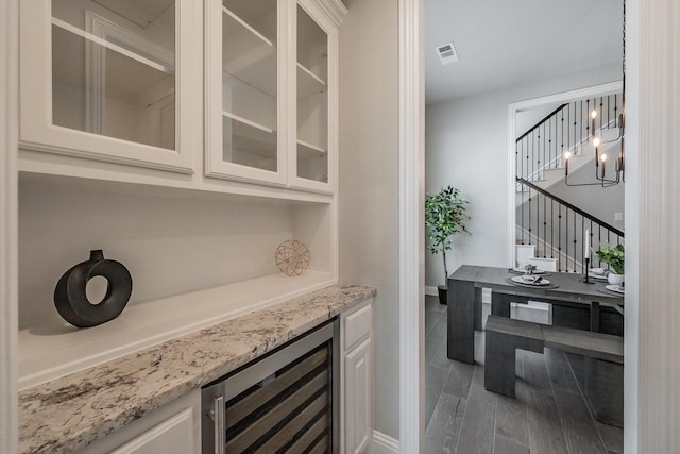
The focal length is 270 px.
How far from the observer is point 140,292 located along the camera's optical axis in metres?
1.07

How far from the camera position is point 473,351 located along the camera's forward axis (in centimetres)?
238

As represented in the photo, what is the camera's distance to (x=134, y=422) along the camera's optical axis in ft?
1.86

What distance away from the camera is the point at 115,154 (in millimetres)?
750

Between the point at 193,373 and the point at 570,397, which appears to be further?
the point at 570,397

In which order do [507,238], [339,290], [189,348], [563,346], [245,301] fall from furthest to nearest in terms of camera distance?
[507,238] → [563,346] → [339,290] → [245,301] → [189,348]

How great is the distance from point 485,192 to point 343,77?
3.18m

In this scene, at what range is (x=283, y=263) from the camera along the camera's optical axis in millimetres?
1615

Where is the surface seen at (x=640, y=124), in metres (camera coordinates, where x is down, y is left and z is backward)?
(-0.38, -1.11, -0.99)

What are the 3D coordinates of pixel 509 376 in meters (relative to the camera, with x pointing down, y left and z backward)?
(1.08, -1.22, -1.94)

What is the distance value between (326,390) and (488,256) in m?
3.54

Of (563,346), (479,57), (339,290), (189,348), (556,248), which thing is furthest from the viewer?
(556,248)

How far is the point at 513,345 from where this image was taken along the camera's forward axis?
193 centimetres

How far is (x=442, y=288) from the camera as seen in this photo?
13.2 feet

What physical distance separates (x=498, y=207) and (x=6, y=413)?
4.43 m

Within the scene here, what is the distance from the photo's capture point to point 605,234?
14.3ft

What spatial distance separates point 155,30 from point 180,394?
108cm

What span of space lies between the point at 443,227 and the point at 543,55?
225 cm

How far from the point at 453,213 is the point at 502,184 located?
76cm

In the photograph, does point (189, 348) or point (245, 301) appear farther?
point (245, 301)

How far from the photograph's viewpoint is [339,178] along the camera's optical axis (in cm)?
161

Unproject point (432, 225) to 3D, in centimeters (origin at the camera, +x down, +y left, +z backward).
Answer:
(-2, -138, -401)
